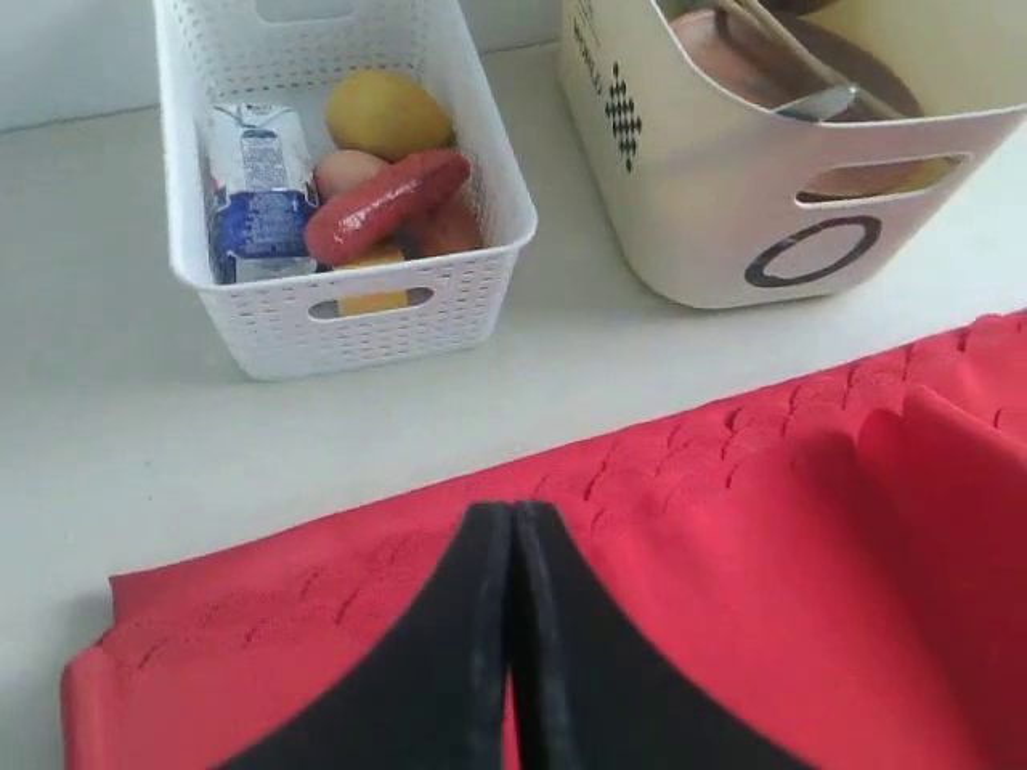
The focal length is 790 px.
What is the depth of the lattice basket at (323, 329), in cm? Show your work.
True size ≈ 14.6 cm
Opposite edges: (166, 193), (520, 171)
Apparent size = √((520 - 166)² + (193 - 171)²) = 355 px
Distance from the camera = focal length × true size / apparent size = 790 × 14.6 / 355 = 32.5 cm
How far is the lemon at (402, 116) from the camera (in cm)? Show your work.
True size ≈ 6.5 cm
Opposite edges: (326, 116), (450, 116)
Apparent size = 450 - 326 = 124 px
Distance from the camera = focal length × true size / apparent size = 790 × 6.5 / 124 = 41.4 cm
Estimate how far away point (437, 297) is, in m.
0.347
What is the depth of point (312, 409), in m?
0.373
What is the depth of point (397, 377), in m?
0.388
